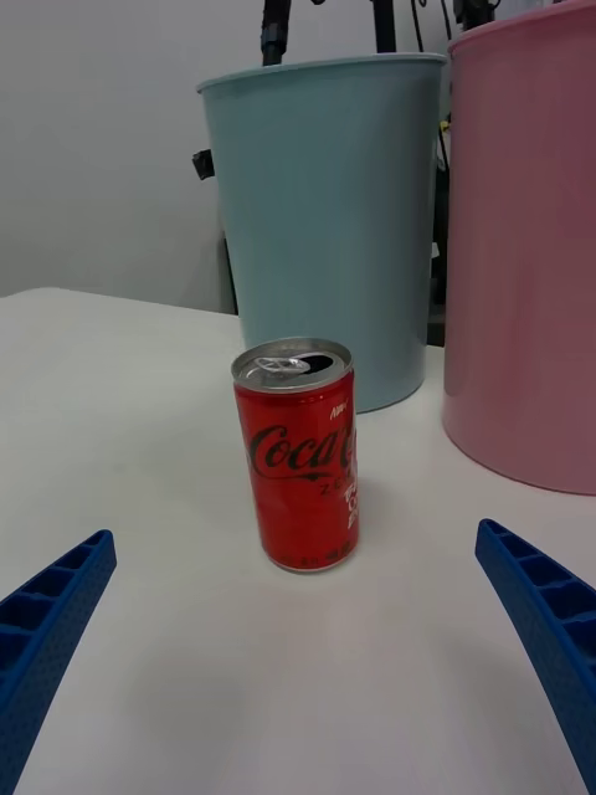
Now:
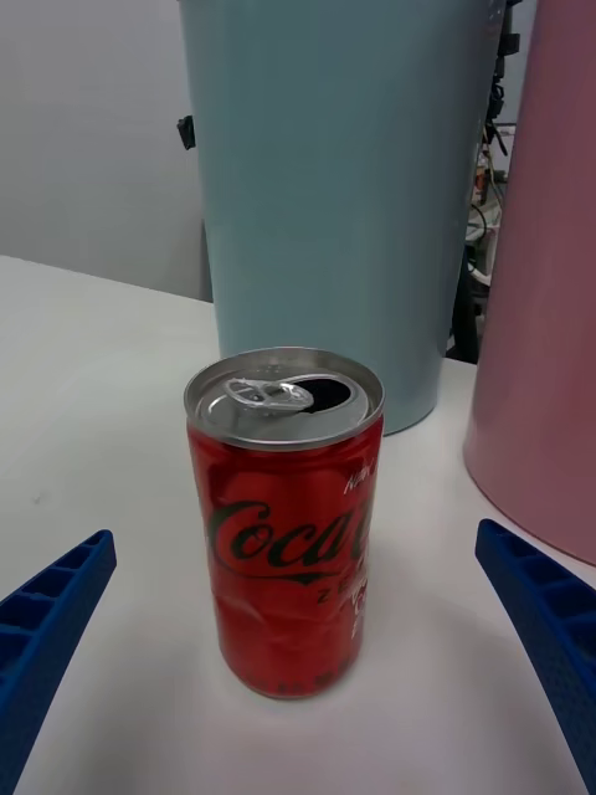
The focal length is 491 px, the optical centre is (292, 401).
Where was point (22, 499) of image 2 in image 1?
[108, 468]
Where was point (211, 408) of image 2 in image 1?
[248, 375]
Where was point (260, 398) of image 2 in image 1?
[277, 367]
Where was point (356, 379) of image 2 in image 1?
[336, 353]
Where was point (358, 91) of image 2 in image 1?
[335, 156]
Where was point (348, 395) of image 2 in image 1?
[331, 363]
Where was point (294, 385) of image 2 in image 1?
[298, 360]
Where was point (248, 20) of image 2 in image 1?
[255, 114]
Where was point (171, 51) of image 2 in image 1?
[182, 83]
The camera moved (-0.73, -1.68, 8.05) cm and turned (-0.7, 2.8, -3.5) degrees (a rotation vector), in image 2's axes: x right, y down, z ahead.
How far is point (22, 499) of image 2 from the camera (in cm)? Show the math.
In image 1: (108, 468)
Lens distortion: small
Without the rotation = (108, 468) rotated by (0.7, -2.8, 3.5) degrees = (77, 451)
Parallax in x = 77 - 22 = 55 px
Pixels from centre = 77 - 292 = -215 px
Depth = (focal length * move right - pixels from centre * move ahead) / parallax = (491 * (-0.73) - (-215) * 8.05) / 55 = (-358.43 - (-1730.75)) / 55 = 1372.32 / 55 = 25.0 cm
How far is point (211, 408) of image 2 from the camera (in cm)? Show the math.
In image 1: (248, 375)
Lens distortion: small
Without the rotation = (248, 375) rotated by (0.7, -2.8, 3.5) degrees = (226, 365)
Parallax in y = 365 - 408 = -43 px
Pixels from centre = 365 - 401 = -36 px
Depth = (focal length * move down - pixels from centre * move ahead) / parallax = (491 * (-1.68) - (-36) * 8.05) / (-43) = (-824.88 - (-289.8)) / (-43) = -535.08 / (-43) = 12.4 cm
